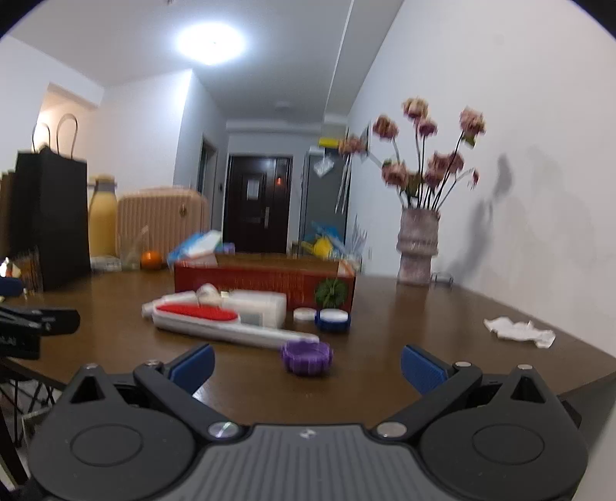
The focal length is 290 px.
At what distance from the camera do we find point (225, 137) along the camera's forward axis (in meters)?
4.573

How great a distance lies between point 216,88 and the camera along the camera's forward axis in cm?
312.5

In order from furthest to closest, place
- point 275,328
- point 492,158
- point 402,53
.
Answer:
point 402,53
point 492,158
point 275,328

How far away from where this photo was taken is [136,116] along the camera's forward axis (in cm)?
256.8

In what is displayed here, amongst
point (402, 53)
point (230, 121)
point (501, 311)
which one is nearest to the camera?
point (501, 311)

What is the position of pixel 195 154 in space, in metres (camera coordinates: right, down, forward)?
(-1.489, -1.619, 3.294)

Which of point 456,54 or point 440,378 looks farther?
point 456,54

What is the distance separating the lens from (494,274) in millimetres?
721

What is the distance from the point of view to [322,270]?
2.319ft

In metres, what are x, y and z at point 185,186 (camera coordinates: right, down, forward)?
(-1.515, -1.122, 3.166)

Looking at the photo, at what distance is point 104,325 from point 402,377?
1.319 feet

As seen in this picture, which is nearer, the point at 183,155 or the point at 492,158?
the point at 492,158

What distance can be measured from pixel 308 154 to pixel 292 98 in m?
1.118

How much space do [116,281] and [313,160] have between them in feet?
10.162

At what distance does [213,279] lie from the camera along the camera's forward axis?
1.617ft

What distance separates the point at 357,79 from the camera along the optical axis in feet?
8.376

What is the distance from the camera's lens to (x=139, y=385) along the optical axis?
73 mm

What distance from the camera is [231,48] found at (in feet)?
7.126

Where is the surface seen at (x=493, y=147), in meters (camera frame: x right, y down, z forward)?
(0.574, -0.405, 0.686)

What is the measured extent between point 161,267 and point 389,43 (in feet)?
7.380

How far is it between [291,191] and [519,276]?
4.768m

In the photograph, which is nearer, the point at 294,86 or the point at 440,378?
the point at 440,378

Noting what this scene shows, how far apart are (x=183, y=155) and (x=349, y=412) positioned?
136.89 inches
